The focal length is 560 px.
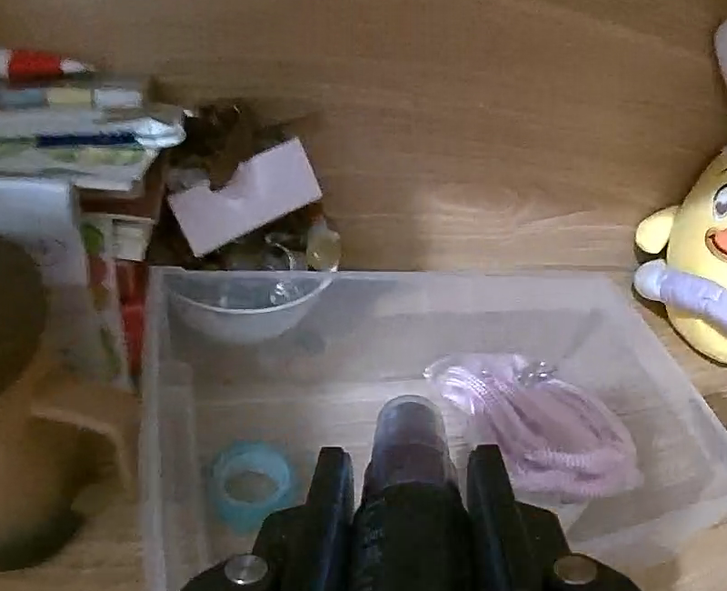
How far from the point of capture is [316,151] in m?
0.34

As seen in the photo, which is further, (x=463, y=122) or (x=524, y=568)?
(x=463, y=122)

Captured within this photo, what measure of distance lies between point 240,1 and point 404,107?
12.1 cm

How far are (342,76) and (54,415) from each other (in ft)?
0.79

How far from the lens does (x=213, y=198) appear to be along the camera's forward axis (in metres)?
0.26

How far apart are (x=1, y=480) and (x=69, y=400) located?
40 mm

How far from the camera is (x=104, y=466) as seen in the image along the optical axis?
0.22m

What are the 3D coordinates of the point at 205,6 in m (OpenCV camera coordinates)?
(-0.087, -0.155, 0.264)

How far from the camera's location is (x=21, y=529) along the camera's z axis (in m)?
0.17

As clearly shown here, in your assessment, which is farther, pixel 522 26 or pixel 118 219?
pixel 522 26

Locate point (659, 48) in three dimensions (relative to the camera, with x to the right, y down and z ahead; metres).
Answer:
(0.210, -0.184, 0.337)

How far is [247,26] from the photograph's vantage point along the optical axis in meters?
0.28

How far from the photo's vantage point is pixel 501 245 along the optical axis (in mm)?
423

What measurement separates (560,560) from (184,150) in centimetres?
26.3

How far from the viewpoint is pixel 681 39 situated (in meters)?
0.34

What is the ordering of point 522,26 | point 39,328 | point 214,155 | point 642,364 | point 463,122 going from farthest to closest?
point 463,122 > point 522,26 > point 642,364 > point 214,155 > point 39,328

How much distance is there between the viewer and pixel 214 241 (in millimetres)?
268

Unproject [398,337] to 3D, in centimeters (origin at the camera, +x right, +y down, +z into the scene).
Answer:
(1.9, 2.3, 30.0)

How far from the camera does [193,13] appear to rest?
26.4 centimetres

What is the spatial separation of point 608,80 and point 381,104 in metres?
0.17

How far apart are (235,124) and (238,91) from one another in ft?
0.18

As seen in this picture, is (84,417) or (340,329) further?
(340,329)

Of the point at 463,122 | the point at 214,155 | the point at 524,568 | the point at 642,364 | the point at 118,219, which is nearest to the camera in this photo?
the point at 524,568
